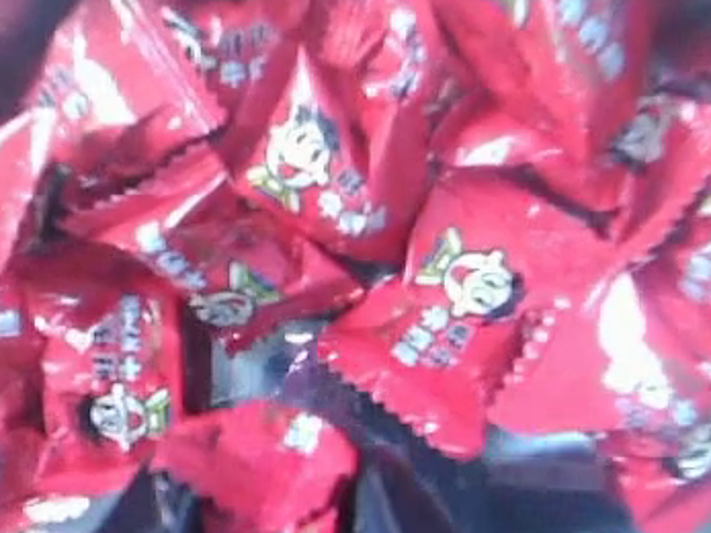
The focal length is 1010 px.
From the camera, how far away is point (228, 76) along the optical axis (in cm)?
15.6

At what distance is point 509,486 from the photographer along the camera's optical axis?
0.575 ft

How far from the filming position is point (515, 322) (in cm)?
15.9

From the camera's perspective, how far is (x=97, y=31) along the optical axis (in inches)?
6.00

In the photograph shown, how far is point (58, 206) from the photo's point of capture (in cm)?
14.9

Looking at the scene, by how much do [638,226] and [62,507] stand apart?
4.06 inches

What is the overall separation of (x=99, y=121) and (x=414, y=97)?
0.048 meters

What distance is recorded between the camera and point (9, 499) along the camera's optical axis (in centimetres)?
16.6

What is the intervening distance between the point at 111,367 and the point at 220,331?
1.8cm

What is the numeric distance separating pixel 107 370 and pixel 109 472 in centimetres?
1.7

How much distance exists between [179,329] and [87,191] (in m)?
0.027

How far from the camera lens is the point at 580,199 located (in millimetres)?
157

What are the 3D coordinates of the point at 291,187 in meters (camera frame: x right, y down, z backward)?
(-0.010, -0.012, -0.155)

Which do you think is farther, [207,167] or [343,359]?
[343,359]

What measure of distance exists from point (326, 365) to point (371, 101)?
44mm

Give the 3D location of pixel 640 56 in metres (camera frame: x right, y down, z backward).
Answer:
(0.041, -0.030, -0.149)

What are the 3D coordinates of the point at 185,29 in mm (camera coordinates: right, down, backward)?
(-26, -37, -154)

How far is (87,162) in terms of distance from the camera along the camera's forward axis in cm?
15.1

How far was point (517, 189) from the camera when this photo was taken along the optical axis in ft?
0.532
